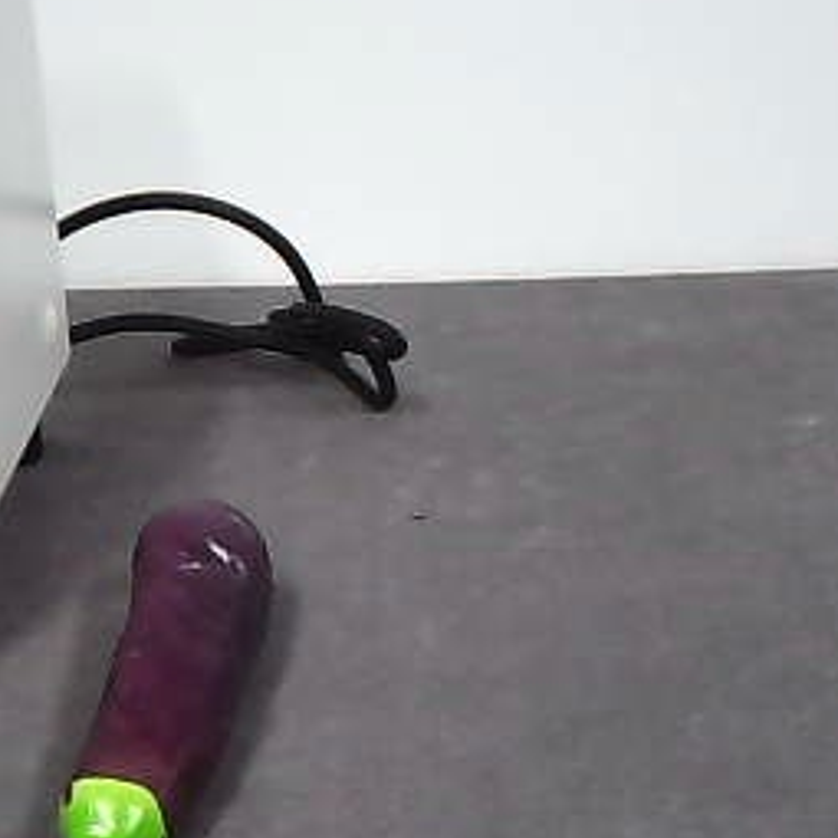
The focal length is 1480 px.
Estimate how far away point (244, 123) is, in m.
0.741
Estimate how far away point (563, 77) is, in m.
0.730
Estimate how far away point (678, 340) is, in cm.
69.9
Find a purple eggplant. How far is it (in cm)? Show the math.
Location: (165, 695)
Endpoints: (101, 700), (227, 736)
Size in the image = sqrt((227 - 101)^2 + (736 - 700)^2) = 131 px
True size: about 3.4 cm
Distance = focal length * true size / size in the image = 1480 * 3.4 / 131 = 38.4 cm
